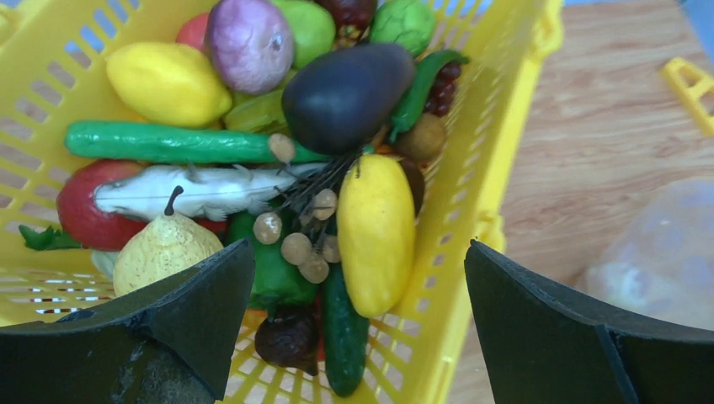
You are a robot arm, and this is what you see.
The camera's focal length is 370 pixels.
estimated 3D distance, the yellow squash at pixel column 375, row 231 to the cucumber at pixel column 168, row 142	168 mm
required jaw opening for the dark eggplant at pixel column 345, row 93	73 mm
the dark eggplant at pixel column 345, row 93 camera range	270 mm
depth at the yellow squash at pixel column 375, row 231	254 mm
closer one (the cucumber at pixel column 168, row 142, the pear at pixel column 160, row 248)	The pear
